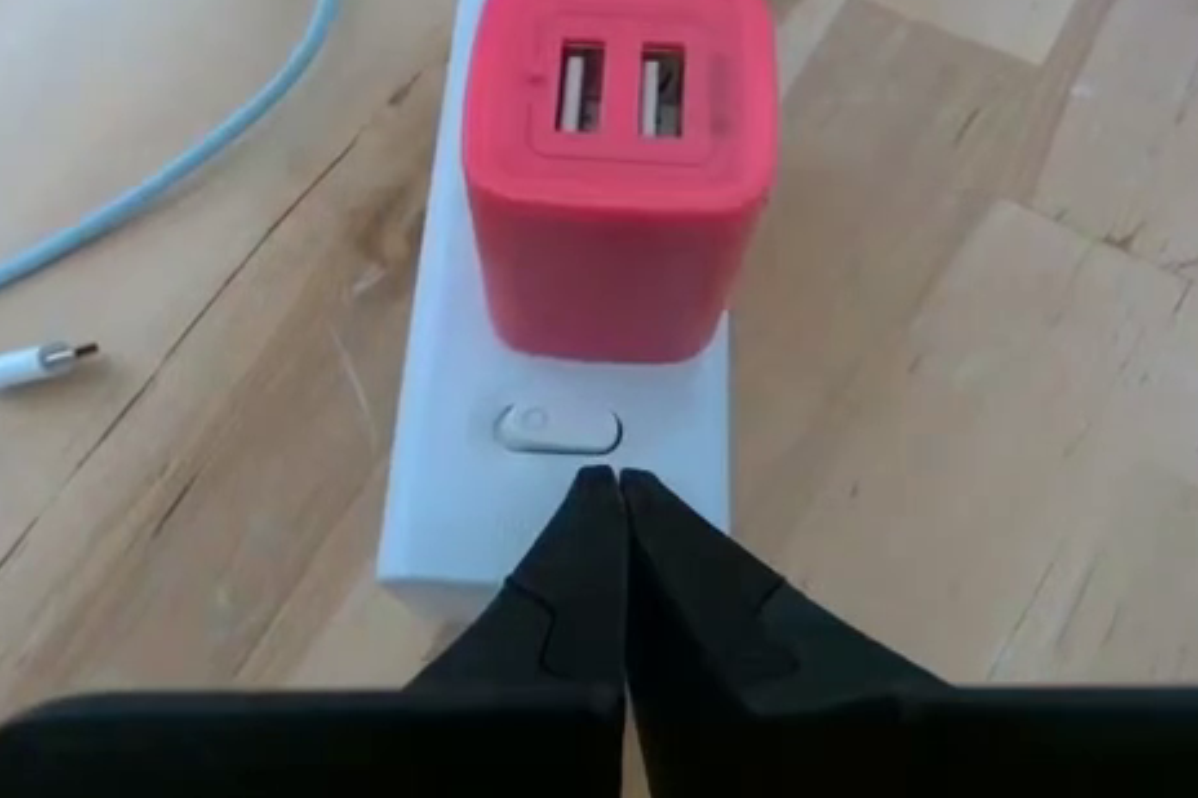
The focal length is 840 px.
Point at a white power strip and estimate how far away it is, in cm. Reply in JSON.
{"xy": [502, 404], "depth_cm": 11.8}
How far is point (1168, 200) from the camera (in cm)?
16.0
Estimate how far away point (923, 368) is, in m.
0.154
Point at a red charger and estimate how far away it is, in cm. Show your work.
Position in the image: (623, 55)
Edge pixels: (466, 162), (775, 162)
Size in pixels = 775 − 466 = 309 px
Real size ≈ 3.2 cm
Depth = focal length × real size / size in pixels = 840 × 3.2 / 309 = 8.7 cm
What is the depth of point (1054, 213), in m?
0.162
